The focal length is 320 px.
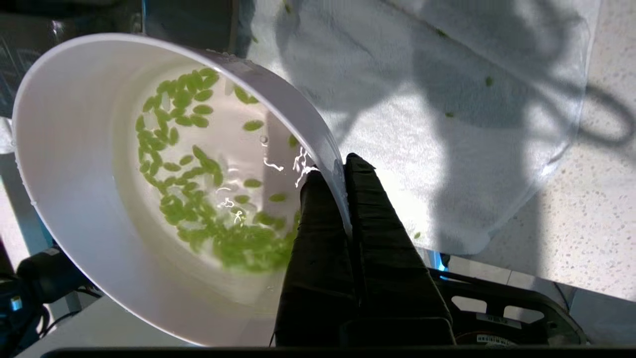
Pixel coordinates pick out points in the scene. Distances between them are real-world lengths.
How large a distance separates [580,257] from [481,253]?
3.33 inches

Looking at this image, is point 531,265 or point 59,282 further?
point 59,282

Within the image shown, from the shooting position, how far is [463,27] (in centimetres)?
24.6

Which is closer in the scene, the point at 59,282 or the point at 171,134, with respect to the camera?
the point at 171,134

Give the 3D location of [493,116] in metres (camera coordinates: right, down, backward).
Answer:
(0.152, -0.057, -0.282)

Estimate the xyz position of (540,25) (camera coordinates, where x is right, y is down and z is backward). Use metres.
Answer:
(0.156, -0.110, -0.226)

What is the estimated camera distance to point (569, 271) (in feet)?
1.025

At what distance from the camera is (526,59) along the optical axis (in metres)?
0.240

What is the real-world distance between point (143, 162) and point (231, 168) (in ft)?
0.162

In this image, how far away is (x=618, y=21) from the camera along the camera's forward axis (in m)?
0.224

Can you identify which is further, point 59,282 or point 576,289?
point 59,282

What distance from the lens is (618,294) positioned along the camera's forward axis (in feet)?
0.996

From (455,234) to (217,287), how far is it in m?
0.248

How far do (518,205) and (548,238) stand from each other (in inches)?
1.94

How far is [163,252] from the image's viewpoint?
17.8 cm

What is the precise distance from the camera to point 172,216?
0.568ft

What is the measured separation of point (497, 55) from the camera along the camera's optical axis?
24.5 cm
